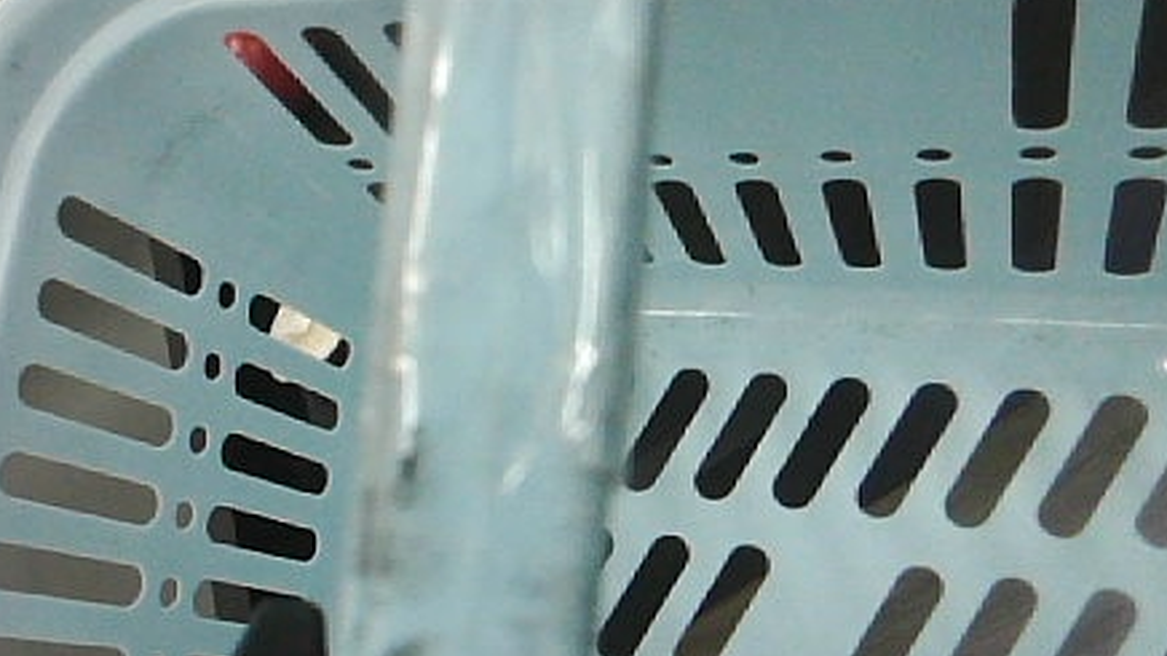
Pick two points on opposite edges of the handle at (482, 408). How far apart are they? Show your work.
True size ≈ 1.5 cm
Opposite edges: (369, 395), (621, 424)
Size in the image = √((621 − 369)² + (424 − 395)²) = 254 px
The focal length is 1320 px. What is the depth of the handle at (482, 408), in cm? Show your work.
Depth = focal length × true size ÷ size in the image = 1320 × 1.5 ÷ 254 = 7.8 cm
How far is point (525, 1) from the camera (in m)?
0.079
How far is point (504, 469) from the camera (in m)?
0.076
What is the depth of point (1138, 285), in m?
0.275
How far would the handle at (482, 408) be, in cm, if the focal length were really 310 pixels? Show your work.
Depth = focal length × true size ÷ size in the image = 310 × 1.5 ÷ 254 = 1.8 cm
